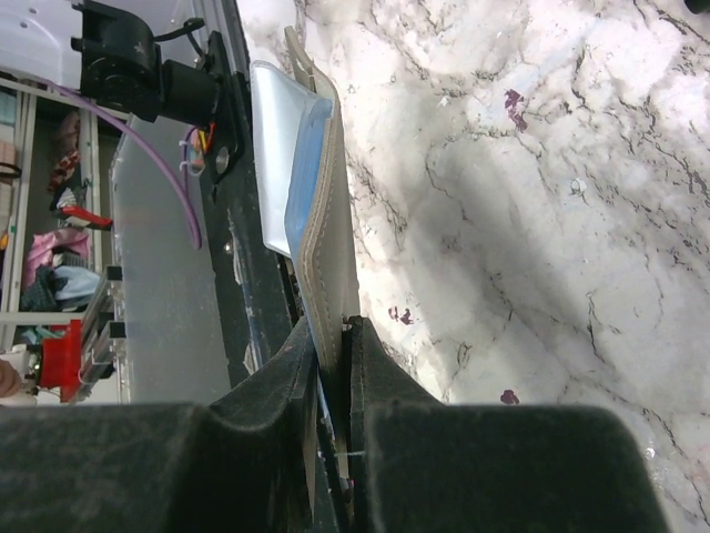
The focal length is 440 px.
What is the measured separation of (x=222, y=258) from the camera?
47.9cm

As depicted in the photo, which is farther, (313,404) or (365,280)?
(365,280)

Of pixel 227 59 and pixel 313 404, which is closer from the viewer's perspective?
pixel 313 404

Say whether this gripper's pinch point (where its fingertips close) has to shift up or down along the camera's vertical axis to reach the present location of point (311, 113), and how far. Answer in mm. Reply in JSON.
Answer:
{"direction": "up", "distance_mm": 65}

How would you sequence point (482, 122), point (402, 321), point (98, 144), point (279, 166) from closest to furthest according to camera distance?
point (279, 166), point (482, 122), point (402, 321), point (98, 144)

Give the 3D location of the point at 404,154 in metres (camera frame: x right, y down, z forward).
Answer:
(0.029, -0.074, 0.281)

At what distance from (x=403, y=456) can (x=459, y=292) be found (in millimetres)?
217

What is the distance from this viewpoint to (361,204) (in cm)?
31.0

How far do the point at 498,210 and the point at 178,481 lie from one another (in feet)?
0.704

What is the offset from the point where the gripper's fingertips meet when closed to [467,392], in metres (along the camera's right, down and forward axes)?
(0.064, 0.046, 0.083)

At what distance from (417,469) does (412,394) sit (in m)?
0.053

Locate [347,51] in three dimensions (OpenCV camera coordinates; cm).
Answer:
(-0.8, -16.9, 33.5)

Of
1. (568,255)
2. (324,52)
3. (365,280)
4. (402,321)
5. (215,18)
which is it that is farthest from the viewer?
(215,18)

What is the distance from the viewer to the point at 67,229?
6.666 feet

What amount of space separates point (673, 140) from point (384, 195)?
0.164m

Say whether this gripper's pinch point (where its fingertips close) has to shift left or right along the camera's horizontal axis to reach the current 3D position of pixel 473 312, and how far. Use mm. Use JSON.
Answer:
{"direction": "right", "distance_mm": 67}

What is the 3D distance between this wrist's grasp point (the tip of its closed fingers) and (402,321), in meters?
0.128

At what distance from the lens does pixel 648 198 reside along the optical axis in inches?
6.85

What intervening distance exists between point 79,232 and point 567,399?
2368mm

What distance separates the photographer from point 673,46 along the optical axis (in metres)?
0.171

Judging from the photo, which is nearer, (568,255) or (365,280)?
(568,255)

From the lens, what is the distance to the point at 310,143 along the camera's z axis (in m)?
0.117

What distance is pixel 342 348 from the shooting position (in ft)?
0.393

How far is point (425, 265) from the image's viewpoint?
26.1 centimetres

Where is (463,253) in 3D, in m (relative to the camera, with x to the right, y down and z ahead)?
(0.058, -0.009, 0.241)

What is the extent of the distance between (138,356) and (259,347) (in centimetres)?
41.1

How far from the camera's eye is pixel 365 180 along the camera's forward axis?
30.8 centimetres
